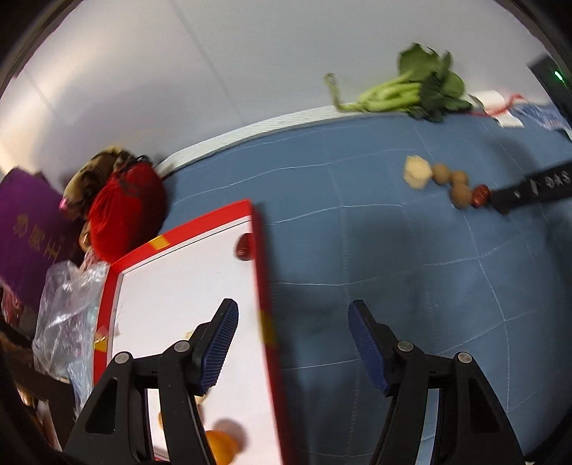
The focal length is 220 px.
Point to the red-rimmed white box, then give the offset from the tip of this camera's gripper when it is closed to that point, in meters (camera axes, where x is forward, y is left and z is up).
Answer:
(185, 279), offset (0.083, 0.112, -0.001)

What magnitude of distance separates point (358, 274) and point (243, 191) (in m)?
0.162

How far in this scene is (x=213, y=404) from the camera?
0.137 m

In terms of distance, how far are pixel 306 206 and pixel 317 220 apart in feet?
0.069

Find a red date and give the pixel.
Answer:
(246,246)

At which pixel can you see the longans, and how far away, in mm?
[459,193], 154 mm

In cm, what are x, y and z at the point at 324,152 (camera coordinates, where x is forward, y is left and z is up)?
(24.3, -4.0, 11.0)

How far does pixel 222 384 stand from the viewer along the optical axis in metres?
0.145

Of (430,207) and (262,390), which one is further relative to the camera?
(430,207)

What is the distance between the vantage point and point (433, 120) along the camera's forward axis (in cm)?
21.8

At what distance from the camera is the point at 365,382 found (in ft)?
0.405

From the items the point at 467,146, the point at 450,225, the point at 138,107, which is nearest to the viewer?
the point at 450,225

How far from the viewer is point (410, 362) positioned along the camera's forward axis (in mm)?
63

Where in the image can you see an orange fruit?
[221,445]

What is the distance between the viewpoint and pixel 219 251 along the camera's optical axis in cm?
21.5

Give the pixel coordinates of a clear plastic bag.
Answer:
[68,310]

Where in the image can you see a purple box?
(25, 229)

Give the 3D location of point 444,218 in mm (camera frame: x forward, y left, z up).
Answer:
(165, -141, 25)

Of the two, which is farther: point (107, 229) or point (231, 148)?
point (231, 148)

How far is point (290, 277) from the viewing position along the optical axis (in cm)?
18.3

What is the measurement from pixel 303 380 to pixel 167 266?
7.80 inches

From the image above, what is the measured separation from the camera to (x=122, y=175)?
0.765 feet

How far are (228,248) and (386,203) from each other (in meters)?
0.160
